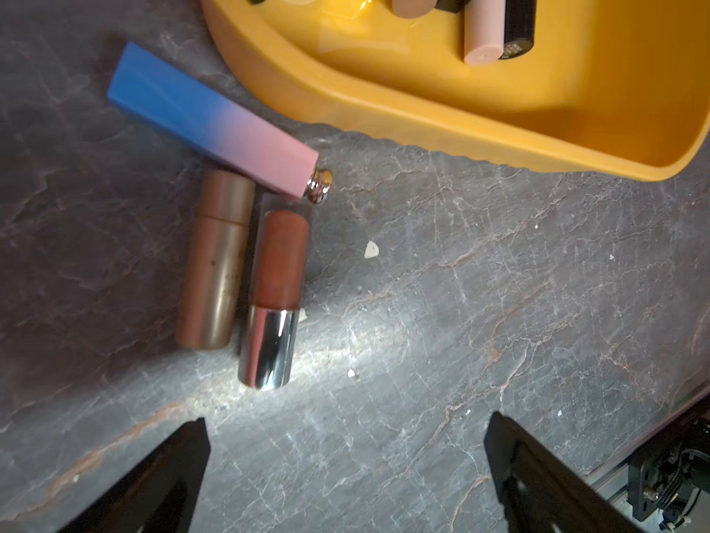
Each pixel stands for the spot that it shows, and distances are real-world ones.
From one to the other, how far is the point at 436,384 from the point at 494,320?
0.057 metres

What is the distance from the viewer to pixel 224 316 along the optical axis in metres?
0.118

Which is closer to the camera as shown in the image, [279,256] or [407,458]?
[279,256]

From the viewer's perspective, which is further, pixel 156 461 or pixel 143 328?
pixel 143 328

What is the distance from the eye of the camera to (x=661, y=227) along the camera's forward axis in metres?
0.277

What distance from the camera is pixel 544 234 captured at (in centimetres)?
21.4

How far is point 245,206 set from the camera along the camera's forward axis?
11.6 centimetres

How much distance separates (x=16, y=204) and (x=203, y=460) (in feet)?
0.345

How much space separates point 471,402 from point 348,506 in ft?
0.325

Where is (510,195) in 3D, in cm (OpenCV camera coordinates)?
(10.0, -4.3, 19.6)

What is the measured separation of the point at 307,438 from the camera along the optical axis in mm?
159

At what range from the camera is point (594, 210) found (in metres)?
0.234

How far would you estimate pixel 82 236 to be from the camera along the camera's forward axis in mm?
110

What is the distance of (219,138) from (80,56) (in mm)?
55

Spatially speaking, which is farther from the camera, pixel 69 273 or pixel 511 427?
pixel 69 273

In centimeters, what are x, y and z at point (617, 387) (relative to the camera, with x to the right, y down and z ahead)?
(24.1, 10.4, 28.2)

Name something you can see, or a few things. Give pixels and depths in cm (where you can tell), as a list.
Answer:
- tabletop (478, 300): 19.6 cm
- gold tube (215, 262): 11.3 cm
- blue-to-pink square tube (213, 123): 10.6 cm
- storage box (431, 134)
- chrome cap (271, 348): 12.4 cm

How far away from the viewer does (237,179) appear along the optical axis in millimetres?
112
